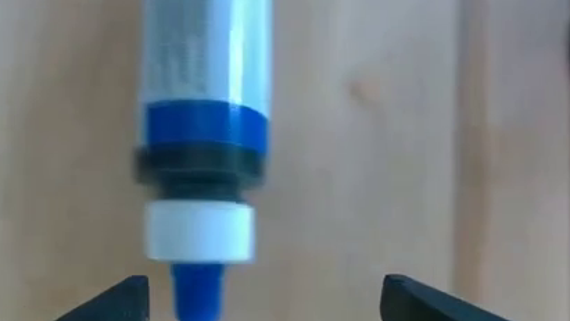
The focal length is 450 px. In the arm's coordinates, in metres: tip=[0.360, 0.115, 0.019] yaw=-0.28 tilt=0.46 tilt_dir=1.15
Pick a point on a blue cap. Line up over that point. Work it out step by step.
Blue cap: pixel (197, 275)
Spot straight below the gripper: (262, 296)
Offset right in the image ≈ -0.018 m
Offset up in the image ≈ 0.006 m
Image right, in the arm's axes = (cos(yaw), sin(yaw)) = (cos(-0.28), sin(-0.28)) = (0.961, -0.276)
Image up, in the arm's axes = (-sin(yaw), cos(yaw)) = (0.276, 0.961)
Move = offset right · image right + offset up · image up = -0.018 · (0.961, -0.276) + 0.006 · (0.276, 0.961) = (-0.016, 0.011) m
New position = tip + move = (0.360, 0.115) + (-0.016, 0.011) = (0.344, 0.126) m
Distance to move = √((-0.016)² + 0.011²) = 0.019 m
Lined up to begin with (within 0.02 m)? 0.019 < 0.02, so yes
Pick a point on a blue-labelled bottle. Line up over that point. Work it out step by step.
Blue-labelled bottle: pixel (205, 10)
Spot straight below the gripper: (262, 296)
Offset right in the image ≈ -0.017 m
Offset up in the image ≈ 0.068 m
Image right, in the arm's axes = (cos(yaw), sin(yaw)) = (cos(-0.28), sin(-0.28)) = (0.961, -0.276)
Image up, in the arm's axes = (-sin(yaw), cos(yaw)) = (0.276, 0.961)
Move = offset right · image right + offset up · image up = -0.017 · (0.961, -0.276) + 0.068 · (0.276, 0.961) = (0.002, 0.070) m
New position = tip + move = (0.360, 0.115) + (0.002, 0.070) = (0.362, 0.185) m
Distance to move = √(0.002² + 0.070²) = 0.070 m
Lined up to begin with (within 0.02 m)? 0.070 ≥ 0.02, so no
